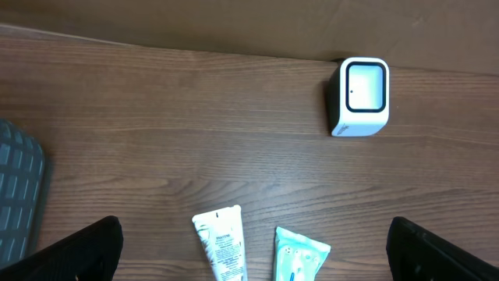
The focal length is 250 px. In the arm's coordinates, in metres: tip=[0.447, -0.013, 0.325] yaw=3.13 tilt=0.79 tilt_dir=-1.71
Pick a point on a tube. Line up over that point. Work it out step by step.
Tube: at (217, 223)
Going straight down, the gripper lands at: (223, 227)
Gap right in the image ≈ -0.009 m
Gap up in the image ≈ 0.006 m
Image right, in the arm's axes = (cos(yaw), sin(yaw)) = (cos(3.13), sin(3.13)) = (-1.000, 0.012)
Image up, in the arm's axes = (-sin(yaw), cos(yaw)) = (-0.012, -1.000)
Move = gap right × image right + gap up × image up = -0.009 × (-1.000, 0.012) + 0.006 × (-0.012, -1.000) = (0.009, -0.006) m
New position = tip + move = (0.447, -0.013) + (0.009, -0.006) = (0.456, -0.019) m
Distance to move = √(0.009² + (-0.006)²) = 0.011 m
Lined up already (within 0.02 m)? 0.011 < 0.02, so yes
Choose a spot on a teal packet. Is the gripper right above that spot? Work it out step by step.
Teal packet: at (302, 253)
Going straight down, the gripper lands at: (223, 227)
Gap right in the image ≈ 0.122 m
Gap up in the image ≈ -0.037 m
Image right, in the arm's axes = (cos(yaw), sin(yaw)) = (cos(3.13), sin(3.13)) = (-1.000, 0.012)
Image up, in the arm's axes = (-sin(yaw), cos(yaw)) = (-0.012, -1.000)
Move = gap right × image right + gap up × image up = 0.122 × (-1.000, 0.012) + (-0.037) × (-0.012, -1.000) = (-0.122, 0.038) m
New position = tip + move = (0.447, -0.013) + (-0.122, 0.038) = (0.325, 0.025) m
Distance to move = √((-0.122)² + 0.038²) = 0.128 m
Lined up (within 0.02 m)? 0.128 ≥ 0.02, so no
